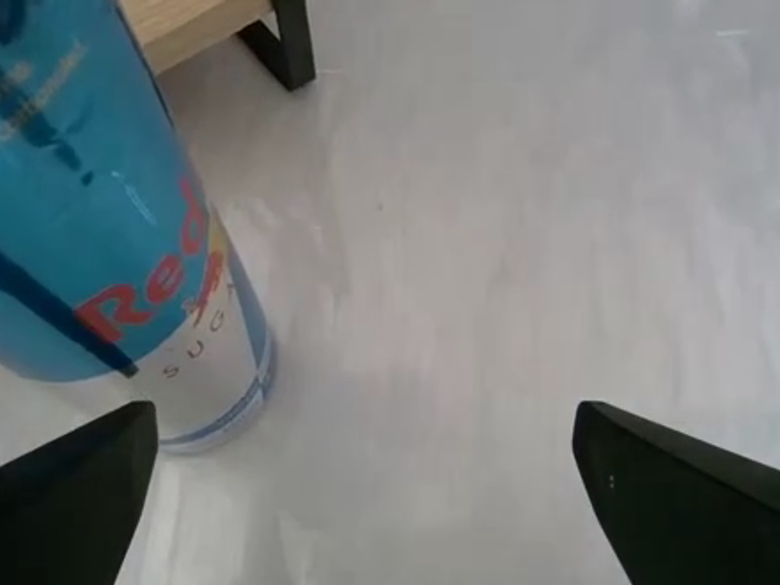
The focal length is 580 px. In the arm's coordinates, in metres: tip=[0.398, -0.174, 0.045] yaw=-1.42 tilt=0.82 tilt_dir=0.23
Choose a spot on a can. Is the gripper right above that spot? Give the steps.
Can: at (0, 211)
Where the gripper would land: (362, 477)
Gap right in the picture ≈ -0.044 m
Gap up in the picture ≈ 0.014 m
Picture right, in the arm's axes = (cos(yaw), sin(yaw)) = (cos(-1.42), sin(-1.42)) = (0.150, -0.989)
Picture up, in the arm's axes = (-sin(yaw), cos(yaw)) = (0.989, 0.150)
Move = gap right · picture right + gap up · picture up = -0.044 · (0.150, -0.989) + 0.014 · (0.989, 0.150) = (0.007, 0.046) m
Goal = tip + move = (0.398, -0.174) + (0.007, 0.046) = (0.405, -0.128) m
Distance to move = √(0.007² + 0.046²) = 0.047 m
Lined up (within 0.02 m)? 0.047 ≥ 0.02, so no
